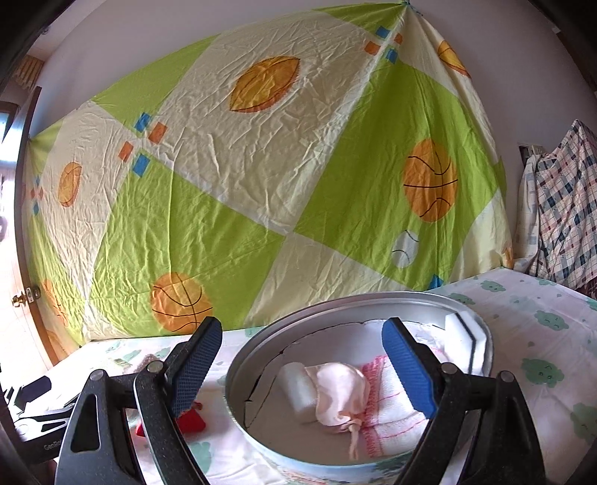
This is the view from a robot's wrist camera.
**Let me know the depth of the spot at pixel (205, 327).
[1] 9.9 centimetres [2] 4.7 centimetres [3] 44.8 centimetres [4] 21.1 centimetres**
[1] 9.9 centimetres

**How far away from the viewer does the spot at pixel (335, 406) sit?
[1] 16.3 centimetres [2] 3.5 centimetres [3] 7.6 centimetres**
[1] 16.3 centimetres

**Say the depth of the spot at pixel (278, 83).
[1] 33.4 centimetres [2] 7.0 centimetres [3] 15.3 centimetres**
[1] 33.4 centimetres

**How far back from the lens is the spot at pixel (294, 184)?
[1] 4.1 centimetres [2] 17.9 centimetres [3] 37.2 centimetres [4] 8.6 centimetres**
[3] 37.2 centimetres

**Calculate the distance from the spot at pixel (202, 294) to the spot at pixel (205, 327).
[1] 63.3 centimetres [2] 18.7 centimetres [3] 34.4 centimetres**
[3] 34.4 centimetres

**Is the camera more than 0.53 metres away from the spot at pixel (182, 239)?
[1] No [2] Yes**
[1] No

